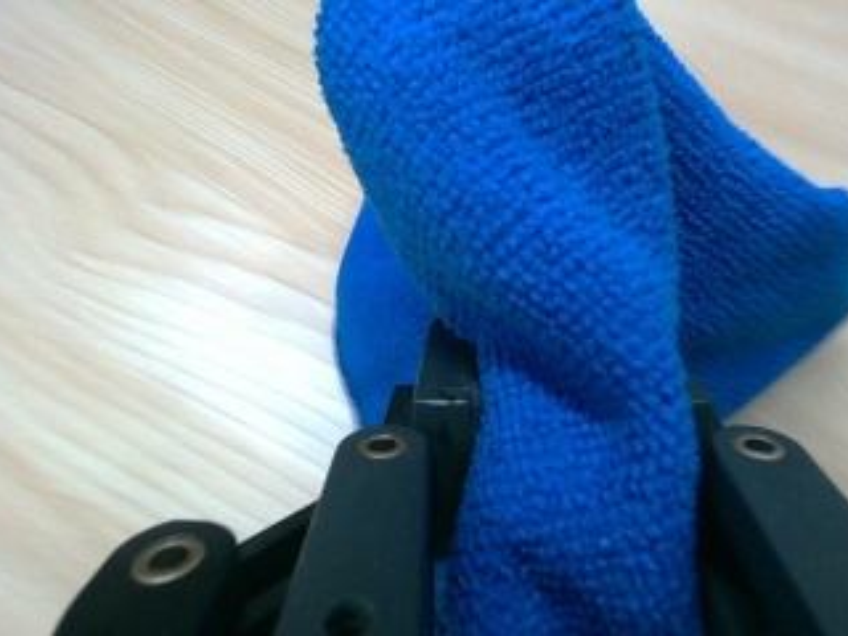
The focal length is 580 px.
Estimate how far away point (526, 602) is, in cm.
7.2
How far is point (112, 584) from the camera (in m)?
0.053
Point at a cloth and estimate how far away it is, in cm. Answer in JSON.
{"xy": [565, 303], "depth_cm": 7.2}
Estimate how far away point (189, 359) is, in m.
0.153
